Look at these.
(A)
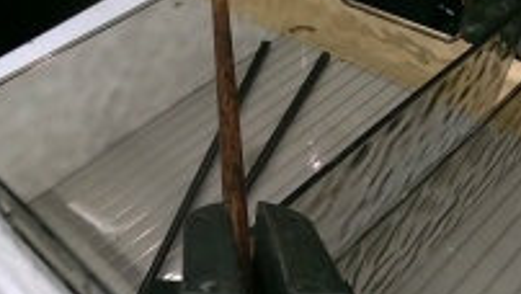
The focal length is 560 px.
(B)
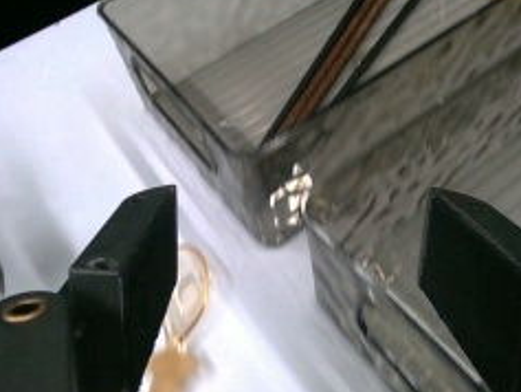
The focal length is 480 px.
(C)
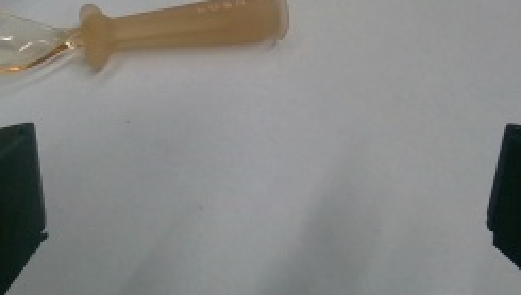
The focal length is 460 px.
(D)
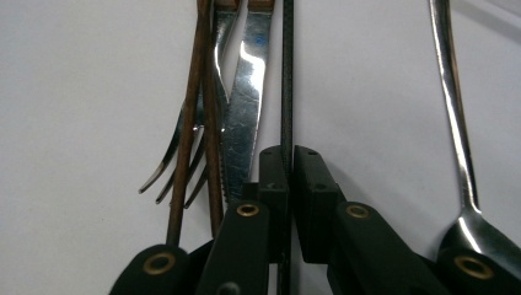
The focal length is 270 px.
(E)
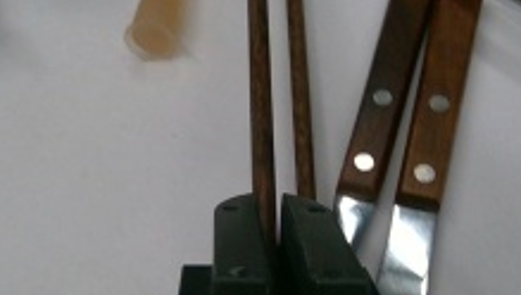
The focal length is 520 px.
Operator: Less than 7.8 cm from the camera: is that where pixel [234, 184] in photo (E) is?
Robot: no
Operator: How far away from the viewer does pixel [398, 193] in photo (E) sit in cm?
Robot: 15.9
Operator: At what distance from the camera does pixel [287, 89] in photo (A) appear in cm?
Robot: 36.7
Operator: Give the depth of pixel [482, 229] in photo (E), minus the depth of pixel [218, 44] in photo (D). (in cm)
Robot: 2.3
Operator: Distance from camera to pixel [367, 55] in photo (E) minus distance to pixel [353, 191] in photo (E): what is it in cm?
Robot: 4.1
